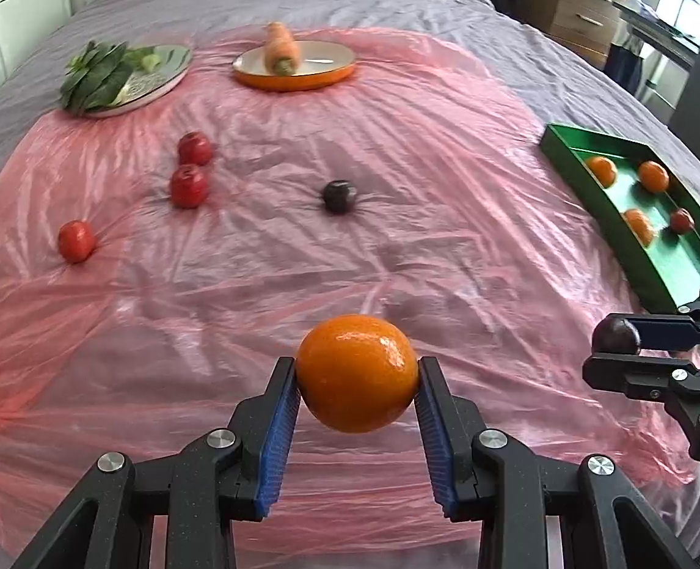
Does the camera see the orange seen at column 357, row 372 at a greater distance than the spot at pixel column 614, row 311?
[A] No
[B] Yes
[A]
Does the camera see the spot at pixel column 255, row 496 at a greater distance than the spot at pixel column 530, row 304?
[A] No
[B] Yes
[A]
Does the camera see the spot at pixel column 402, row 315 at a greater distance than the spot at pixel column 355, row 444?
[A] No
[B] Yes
[B]
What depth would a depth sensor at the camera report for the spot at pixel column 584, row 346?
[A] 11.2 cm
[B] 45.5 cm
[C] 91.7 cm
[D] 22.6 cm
[D]
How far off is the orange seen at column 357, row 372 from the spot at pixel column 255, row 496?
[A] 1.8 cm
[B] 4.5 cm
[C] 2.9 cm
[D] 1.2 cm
[B]
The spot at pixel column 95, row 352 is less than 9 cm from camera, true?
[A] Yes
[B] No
[B]
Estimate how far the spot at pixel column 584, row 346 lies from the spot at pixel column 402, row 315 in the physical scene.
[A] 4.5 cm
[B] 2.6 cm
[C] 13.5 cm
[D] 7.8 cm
[C]
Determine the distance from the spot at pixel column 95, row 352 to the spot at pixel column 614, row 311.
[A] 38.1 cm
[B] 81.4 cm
[A]
